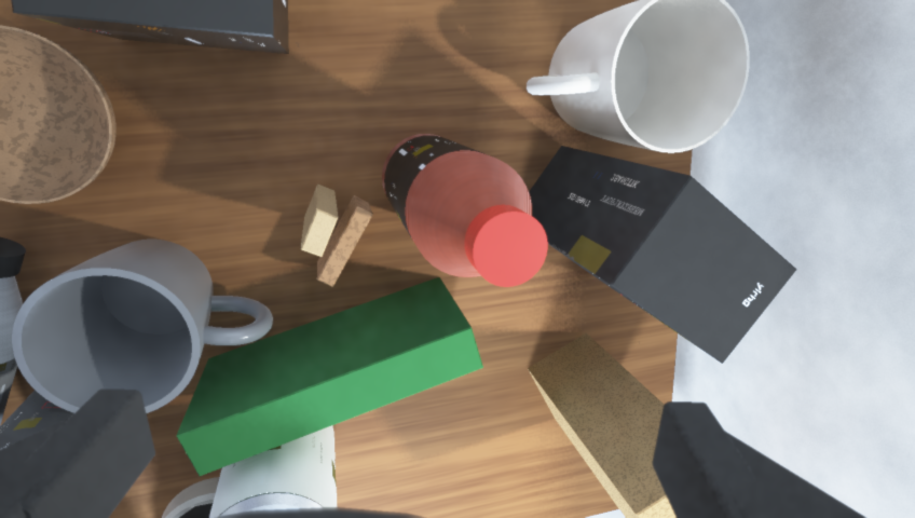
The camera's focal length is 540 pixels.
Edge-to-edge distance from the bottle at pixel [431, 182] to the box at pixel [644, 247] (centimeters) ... 4 centimeters
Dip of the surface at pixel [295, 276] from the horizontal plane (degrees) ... 0 deg
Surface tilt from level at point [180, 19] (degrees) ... 0 deg
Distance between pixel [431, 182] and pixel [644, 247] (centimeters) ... 11 centimeters
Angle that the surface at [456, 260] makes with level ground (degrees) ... 65 deg
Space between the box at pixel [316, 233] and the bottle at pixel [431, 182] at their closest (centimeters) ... 3 centimeters
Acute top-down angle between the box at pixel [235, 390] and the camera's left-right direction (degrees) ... 16 deg
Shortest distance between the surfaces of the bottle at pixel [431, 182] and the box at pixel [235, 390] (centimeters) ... 4 centimeters
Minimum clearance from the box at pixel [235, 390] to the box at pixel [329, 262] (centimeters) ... 3 centimeters
